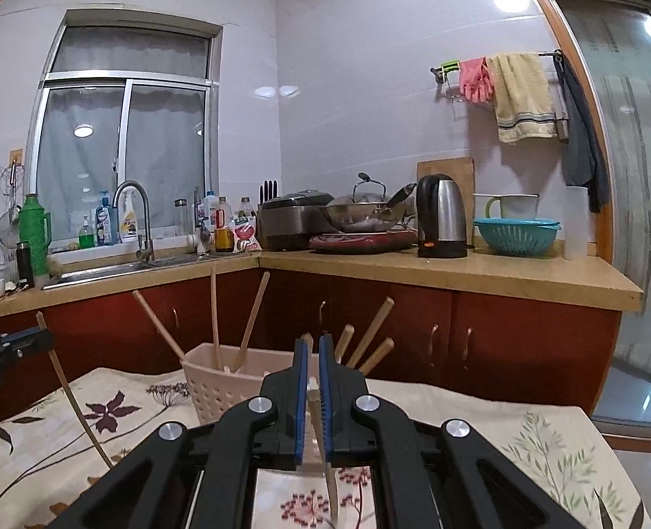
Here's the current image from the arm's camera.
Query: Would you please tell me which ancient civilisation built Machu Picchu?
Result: Machu Picchu was built by the Inca civilisation.
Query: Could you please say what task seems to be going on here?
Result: Handling long wooden sticks at a basket
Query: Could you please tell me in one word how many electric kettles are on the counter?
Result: One
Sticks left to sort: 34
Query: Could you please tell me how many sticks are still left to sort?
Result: 34 sticks
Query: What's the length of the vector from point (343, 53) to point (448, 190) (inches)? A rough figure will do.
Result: About 46 in.
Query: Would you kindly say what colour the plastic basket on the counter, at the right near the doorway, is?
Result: Bright turquoise blue
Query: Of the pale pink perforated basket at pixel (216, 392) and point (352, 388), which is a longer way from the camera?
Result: The pale pink perforated basket at pixel (216, 392).
